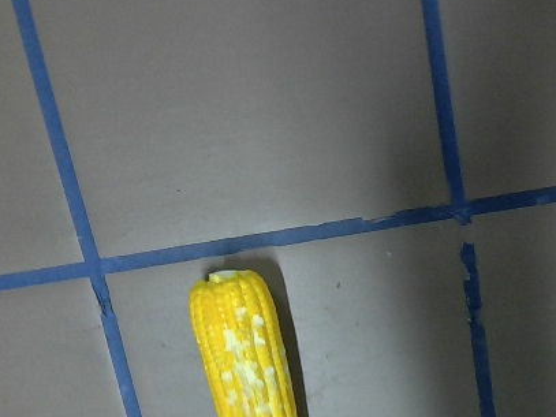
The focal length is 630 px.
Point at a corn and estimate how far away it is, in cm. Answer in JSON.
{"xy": [234, 320], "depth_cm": 36.9}
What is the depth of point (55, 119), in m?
0.385
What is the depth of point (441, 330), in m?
0.421
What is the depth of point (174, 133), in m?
0.388
